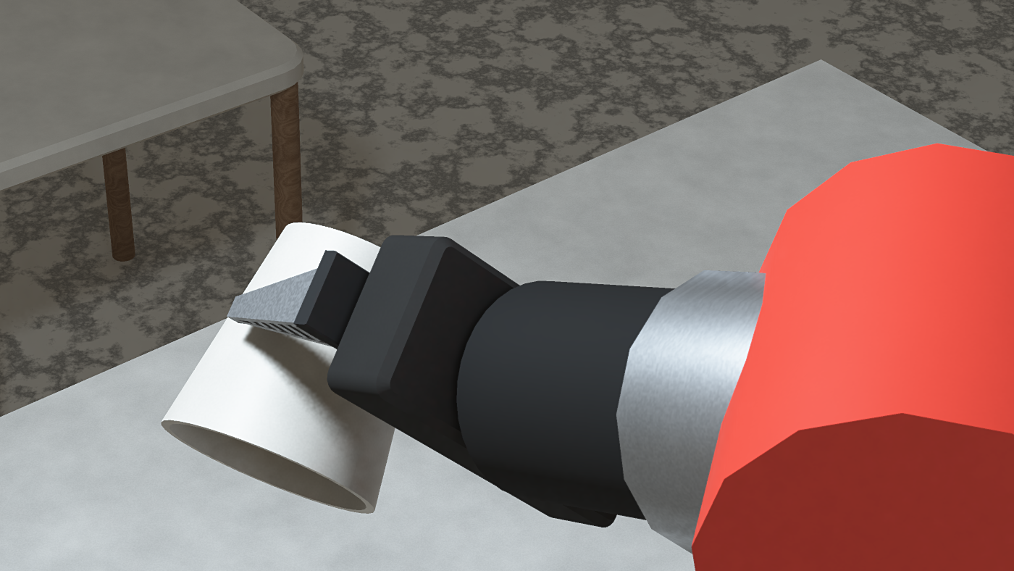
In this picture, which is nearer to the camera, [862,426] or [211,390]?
[862,426]

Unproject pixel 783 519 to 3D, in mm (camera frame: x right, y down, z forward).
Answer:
(60, 51, 430)

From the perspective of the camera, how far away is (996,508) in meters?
0.414

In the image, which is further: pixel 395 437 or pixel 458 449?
pixel 395 437

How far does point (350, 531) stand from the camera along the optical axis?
1085mm

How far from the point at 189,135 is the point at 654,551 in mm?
1696

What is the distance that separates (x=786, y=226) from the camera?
504 mm

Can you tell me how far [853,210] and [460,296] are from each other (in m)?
0.131

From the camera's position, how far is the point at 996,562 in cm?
42.2

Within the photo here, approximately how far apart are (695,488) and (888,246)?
0.078 meters

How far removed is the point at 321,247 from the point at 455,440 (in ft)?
0.367

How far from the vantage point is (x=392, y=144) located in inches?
104.73

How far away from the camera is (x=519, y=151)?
8.717 feet

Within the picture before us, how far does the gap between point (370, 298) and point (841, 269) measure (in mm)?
161

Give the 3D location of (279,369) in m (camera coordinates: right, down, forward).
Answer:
(-0.073, 0.027, 0.634)

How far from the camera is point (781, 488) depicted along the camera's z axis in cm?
42.5

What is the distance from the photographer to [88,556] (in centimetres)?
106.2

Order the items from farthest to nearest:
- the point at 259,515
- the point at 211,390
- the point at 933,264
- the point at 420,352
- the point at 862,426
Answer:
the point at 259,515, the point at 211,390, the point at 420,352, the point at 933,264, the point at 862,426

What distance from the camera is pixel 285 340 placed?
2.093ft

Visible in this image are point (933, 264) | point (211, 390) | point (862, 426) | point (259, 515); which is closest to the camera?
point (862, 426)

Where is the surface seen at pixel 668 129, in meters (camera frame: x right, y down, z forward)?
(0.118, -0.114, 1.435)

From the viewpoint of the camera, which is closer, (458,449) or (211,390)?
(458,449)
